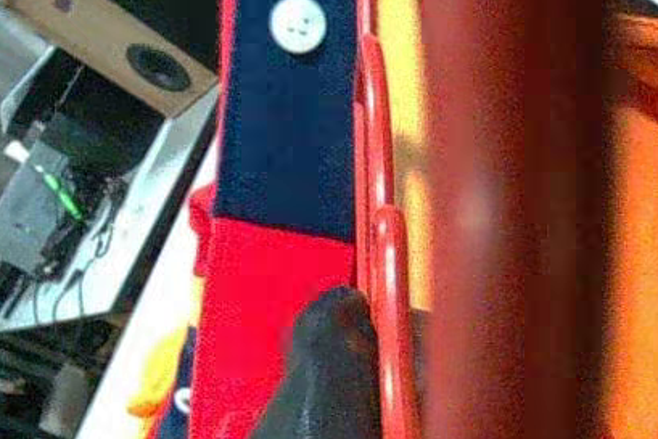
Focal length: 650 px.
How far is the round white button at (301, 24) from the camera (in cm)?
12.8
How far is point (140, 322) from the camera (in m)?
0.679
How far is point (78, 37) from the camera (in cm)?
111.0
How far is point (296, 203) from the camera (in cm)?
12.0
